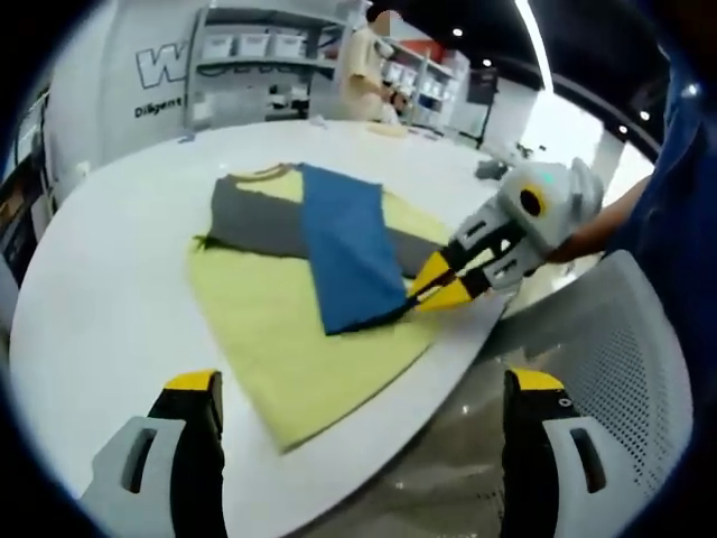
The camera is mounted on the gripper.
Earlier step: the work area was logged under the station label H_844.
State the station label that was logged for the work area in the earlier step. H_844
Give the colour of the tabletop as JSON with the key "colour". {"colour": "white"}
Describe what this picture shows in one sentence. A hand-held gripper with yellow-tipped jaws holds the edge of a blue piece of fabric that lies over a yellow-green shirt with a dark grey band on a white table, with shelves and a person in the background.
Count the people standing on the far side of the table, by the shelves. One person
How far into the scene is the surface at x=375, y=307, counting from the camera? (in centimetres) Roughly 22.5 cm
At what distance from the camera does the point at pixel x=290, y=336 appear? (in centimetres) Roughly 18.6 cm
